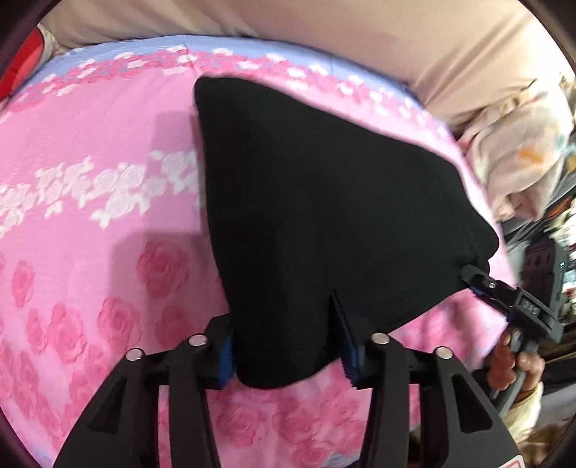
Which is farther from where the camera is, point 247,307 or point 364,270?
point 364,270

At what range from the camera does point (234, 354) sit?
0.09 metres

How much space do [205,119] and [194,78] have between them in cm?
14.8

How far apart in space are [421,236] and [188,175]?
8.38 inches

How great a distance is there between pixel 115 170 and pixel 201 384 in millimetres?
179

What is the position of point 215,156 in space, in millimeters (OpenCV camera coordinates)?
(-51, -59, 141)

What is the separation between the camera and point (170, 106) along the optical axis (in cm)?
18.7

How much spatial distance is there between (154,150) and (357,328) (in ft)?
0.67

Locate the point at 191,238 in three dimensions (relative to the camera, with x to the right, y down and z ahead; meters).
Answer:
(-0.068, -0.002, 0.145)

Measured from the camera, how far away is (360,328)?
0.09 m

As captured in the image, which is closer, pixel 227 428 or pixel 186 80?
pixel 227 428

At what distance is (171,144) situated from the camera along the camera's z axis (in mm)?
168

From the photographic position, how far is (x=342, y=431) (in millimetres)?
118

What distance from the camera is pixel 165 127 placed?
0.17 m

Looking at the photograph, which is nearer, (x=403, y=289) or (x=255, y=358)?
(x=255, y=358)

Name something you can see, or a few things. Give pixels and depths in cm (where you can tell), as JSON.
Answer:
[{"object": "folded black pants", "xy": [324, 202], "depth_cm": 16.0}, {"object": "bed", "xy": [89, 223]}]

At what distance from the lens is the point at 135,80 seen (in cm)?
18.7

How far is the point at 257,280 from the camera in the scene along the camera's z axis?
0.355 ft
